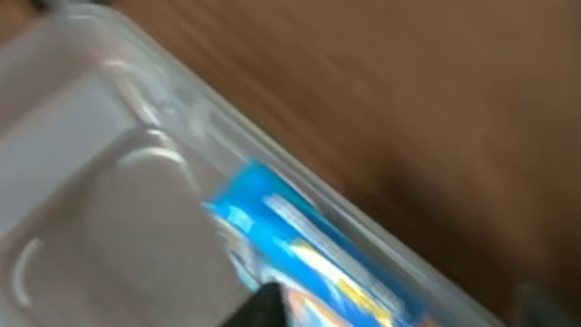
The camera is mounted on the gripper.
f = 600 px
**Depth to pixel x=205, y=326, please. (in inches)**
I'd estimate 12.0 inches.

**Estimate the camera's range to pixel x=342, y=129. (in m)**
Close to 0.336 metres.

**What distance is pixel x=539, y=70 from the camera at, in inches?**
Estimated at 13.2 inches.

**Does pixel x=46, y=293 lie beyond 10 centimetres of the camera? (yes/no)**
Yes.

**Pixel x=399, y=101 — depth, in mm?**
339 millimetres, roughly.

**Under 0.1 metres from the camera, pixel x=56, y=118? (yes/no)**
No.

